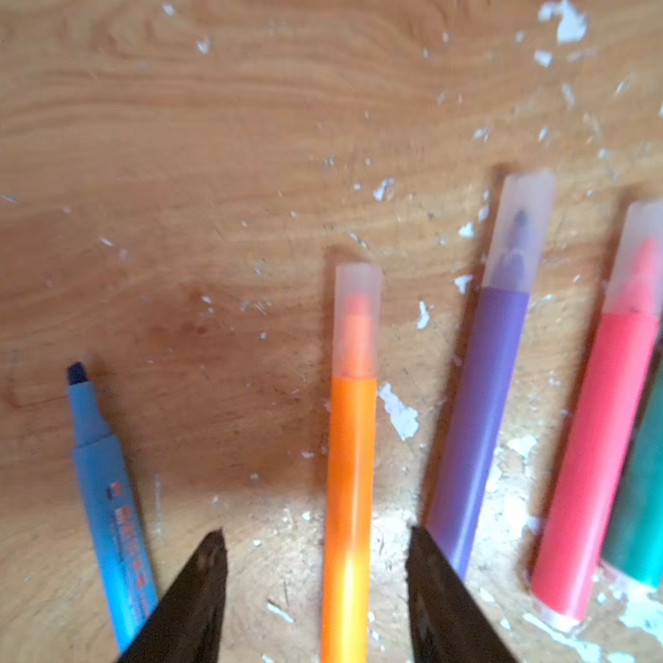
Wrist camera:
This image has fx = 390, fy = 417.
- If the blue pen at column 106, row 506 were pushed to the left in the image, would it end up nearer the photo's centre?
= no
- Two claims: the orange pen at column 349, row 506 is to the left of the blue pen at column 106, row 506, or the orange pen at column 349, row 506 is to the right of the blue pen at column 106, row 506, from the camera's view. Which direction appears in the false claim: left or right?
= left
